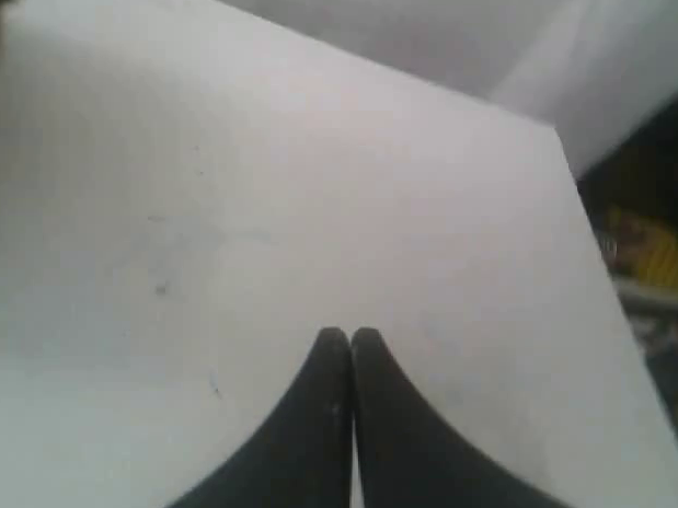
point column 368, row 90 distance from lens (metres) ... 0.508
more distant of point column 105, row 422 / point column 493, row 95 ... point column 493, row 95
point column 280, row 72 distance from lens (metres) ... 0.471
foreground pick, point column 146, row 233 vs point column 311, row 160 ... point column 146, row 233
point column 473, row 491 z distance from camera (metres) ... 0.063
